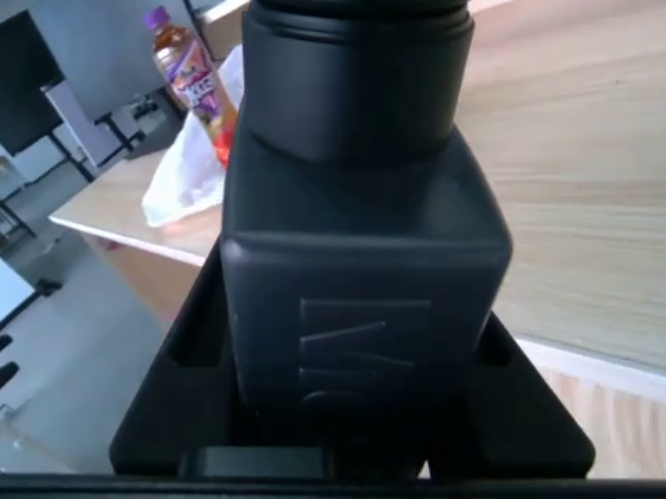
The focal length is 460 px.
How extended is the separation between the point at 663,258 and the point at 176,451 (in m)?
0.244

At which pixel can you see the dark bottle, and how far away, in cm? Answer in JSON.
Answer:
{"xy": [364, 237], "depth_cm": 5.7}

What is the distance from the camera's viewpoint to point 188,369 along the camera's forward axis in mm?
78

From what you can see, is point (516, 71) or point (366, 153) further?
point (516, 71)

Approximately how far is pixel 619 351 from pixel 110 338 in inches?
107.82

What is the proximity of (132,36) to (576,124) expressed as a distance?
0.958m

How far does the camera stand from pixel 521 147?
353mm

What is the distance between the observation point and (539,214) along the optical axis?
0.952ft

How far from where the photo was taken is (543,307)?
240 millimetres

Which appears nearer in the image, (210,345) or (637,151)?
(210,345)

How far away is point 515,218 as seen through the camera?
0.297m

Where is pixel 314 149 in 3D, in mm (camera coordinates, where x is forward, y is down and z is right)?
(64, -14, -3)

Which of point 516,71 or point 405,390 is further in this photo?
point 516,71

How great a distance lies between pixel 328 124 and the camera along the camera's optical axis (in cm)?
6.1

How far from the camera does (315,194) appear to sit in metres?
0.061

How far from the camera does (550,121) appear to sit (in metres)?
0.362

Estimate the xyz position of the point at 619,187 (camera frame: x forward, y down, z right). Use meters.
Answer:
(0.276, -0.035, 0.163)

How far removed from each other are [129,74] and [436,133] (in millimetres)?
1172
